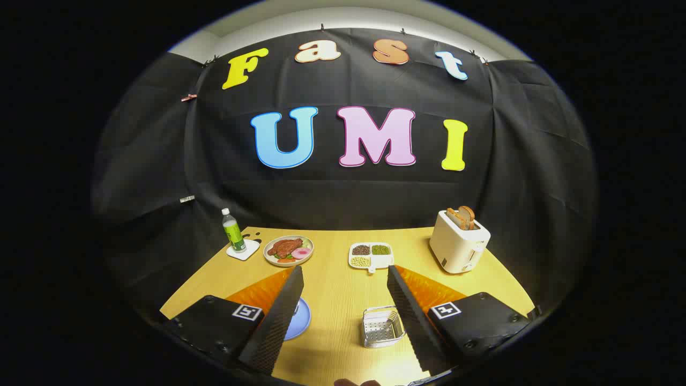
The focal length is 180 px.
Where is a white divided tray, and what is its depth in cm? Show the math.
Pixel: (371, 255)
Opposite edges: (348, 257), (394, 257)
Apparent span = 394 - 348 = 46 px
Real span ≈ 16.4 cm
Depth = focal length × real span / apparent span = 180 × 16.4 / 46 = 64.2 cm
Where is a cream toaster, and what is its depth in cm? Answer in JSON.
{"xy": [459, 244], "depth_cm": 41.6}
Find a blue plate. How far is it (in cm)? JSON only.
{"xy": [300, 319], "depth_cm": 33.2}
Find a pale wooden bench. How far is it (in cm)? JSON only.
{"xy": [337, 300], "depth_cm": 41.1}
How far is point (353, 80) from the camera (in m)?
0.638
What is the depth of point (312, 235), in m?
0.827
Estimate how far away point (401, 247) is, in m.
0.660
